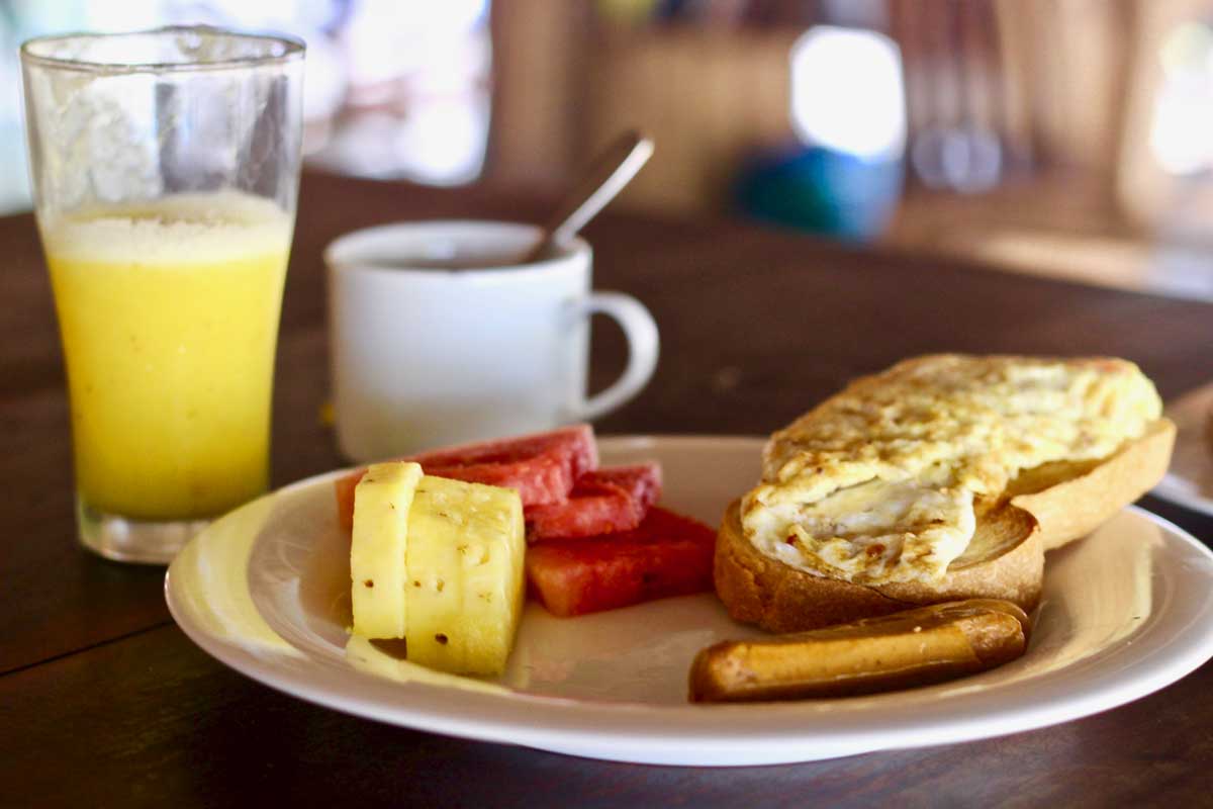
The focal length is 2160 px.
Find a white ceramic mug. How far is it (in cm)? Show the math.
Location: (466, 338)
Opposite edges: (330, 338), (655, 335)
Size in the image = sqrt((655 - 330)^2 + (338 - 335)^2) = 325 px
True size: about 10.0 cm
Depth = focal length * true size / size in the image = 2160 * 10.0 / 325 = 66.5 cm
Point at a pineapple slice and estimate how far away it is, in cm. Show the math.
Location: (462, 575)
Opposite edges: (462, 672), (465, 482)
Size in the image = sqrt((465 - 462)^2 + (672 - 482)^2) = 190 px
True size: about 4.4 cm
Depth = focal length * true size / size in the image = 2160 * 4.4 / 190 = 50.0 cm
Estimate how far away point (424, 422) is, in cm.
66.4
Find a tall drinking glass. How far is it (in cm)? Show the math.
Location: (166, 265)
Opposite edges: (163, 559), (166, 28)
Size in the image = sqrt((166 - 163)^2 + (559 - 28)^2) = 531 px
True size: about 14.4 cm
Depth = focal length * true size / size in the image = 2160 * 14.4 / 531 = 58.6 cm
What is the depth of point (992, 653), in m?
0.493
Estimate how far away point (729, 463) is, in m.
0.631
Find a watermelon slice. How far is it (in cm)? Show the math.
Location: (503, 466)
Opposite edges: (336, 490), (595, 454)
Size in the image = sqrt((595 - 336)^2 + (490 - 454)^2) = 261 px
True size: about 7.0 cm
Depth = focal length * true size / size in the image = 2160 * 7.0 / 261 = 57.9 cm
